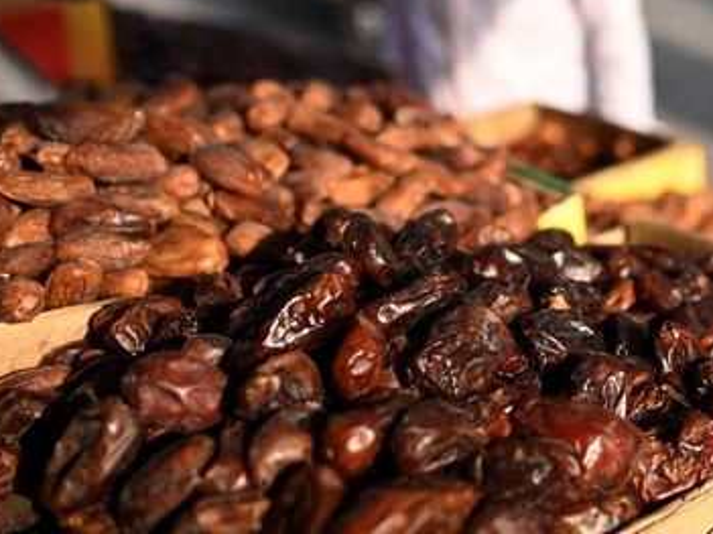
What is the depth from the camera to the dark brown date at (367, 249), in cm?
83.4
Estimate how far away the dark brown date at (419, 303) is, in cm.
80.1
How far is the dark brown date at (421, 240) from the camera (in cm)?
86.9
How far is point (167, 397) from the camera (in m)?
0.749
